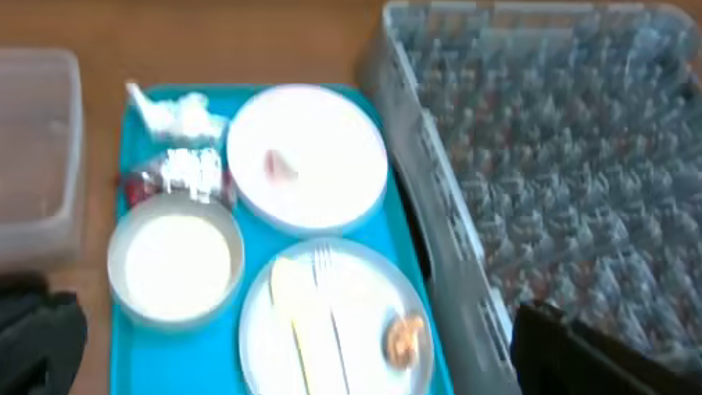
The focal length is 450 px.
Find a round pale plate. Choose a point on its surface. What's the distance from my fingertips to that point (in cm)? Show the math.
Where the fingertips would meet: pixel (295, 315), depth ~ 9.5 cm
Round pale plate: pixel (300, 121), depth ~ 55.1 cm
Ahead = object depth - fingertip depth = 55.1 - 9.5 = 45.6 cm
Right of the fingertips ~ 0.2 cm
Down from the fingertips ~ -7.7 cm
Total distance = sqrt(ahead**2 + right**2 + down**2) = sqrt(45.6**2 + 0.2**2 + (-7.7)**2) = 46.2 cm
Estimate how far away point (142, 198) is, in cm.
43.3
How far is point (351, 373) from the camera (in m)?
0.420
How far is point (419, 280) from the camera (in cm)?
47.0
